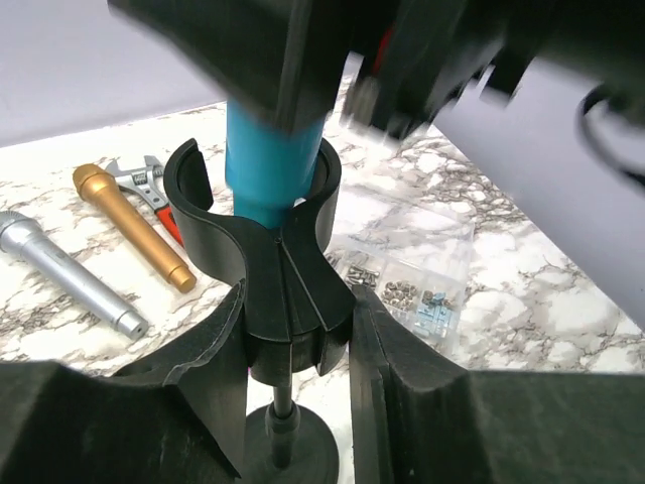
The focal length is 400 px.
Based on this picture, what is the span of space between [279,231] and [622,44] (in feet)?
0.35

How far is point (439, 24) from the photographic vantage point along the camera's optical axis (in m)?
0.06

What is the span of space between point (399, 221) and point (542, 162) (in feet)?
0.80

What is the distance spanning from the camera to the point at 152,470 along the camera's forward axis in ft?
0.22

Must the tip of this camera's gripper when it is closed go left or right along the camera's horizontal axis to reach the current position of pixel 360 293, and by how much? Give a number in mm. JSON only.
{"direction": "right", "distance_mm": 18}

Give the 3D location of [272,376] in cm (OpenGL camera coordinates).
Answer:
(-1.7, -4.1, -12.5)

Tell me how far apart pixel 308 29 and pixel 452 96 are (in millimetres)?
34

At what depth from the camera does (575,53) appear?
0.07 meters

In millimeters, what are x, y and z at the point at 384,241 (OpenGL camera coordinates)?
(83, 7, -552)

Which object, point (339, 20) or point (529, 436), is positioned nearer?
point (529, 436)

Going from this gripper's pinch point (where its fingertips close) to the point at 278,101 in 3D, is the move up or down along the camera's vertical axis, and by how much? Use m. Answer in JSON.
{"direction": "up", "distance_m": 0.050}

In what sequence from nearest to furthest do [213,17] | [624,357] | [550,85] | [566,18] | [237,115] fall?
[566,18] < [213,17] < [237,115] < [624,357] < [550,85]

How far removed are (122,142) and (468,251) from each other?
0.55m

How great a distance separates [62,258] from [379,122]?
0.49 meters

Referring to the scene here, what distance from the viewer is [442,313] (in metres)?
0.48

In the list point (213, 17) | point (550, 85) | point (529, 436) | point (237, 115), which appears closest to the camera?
point (529, 436)

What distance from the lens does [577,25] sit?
0.206 feet

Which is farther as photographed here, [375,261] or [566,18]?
[375,261]

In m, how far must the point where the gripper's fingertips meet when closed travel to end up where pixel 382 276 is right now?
0.37

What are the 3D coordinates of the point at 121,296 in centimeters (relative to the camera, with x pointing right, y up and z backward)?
(-24.1, -5.9, -46.4)

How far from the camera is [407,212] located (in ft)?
1.94

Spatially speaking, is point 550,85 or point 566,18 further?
point 550,85

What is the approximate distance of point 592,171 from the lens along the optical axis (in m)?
0.54

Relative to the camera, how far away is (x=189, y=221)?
0.15 meters

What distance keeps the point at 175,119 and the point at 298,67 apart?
2.176ft

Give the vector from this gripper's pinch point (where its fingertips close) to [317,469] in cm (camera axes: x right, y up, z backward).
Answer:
(0.0, -18.7, -21.4)

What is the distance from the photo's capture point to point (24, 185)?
548 mm
